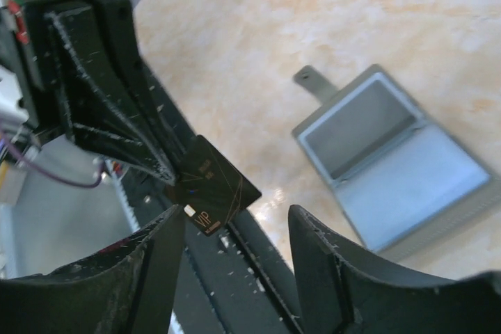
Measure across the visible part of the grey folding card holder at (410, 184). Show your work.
Actual span ≈ 15.4 cm
Opposite edges: (351, 82), (447, 231)
Span in pixels = √((447 - 351)² + (231 - 82)²) = 177 px
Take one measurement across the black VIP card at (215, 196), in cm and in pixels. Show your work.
Actual span ≈ 5.2 cm
Opposite edges: (181, 162), (235, 216)
Span in pixels = √((235 - 181)² + (216 - 162)²) = 76 px
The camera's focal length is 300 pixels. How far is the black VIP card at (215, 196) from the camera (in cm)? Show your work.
Distance from the camera = focal length × actual span / span in pixels = 300 × 5.2 / 76 = 20.5 cm
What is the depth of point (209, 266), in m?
0.342
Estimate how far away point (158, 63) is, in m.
0.502
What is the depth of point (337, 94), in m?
0.296
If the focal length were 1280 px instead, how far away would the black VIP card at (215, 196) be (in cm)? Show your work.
Distance from the camera = focal length × actual span / span in pixels = 1280 × 5.2 / 76 = 87.6 cm
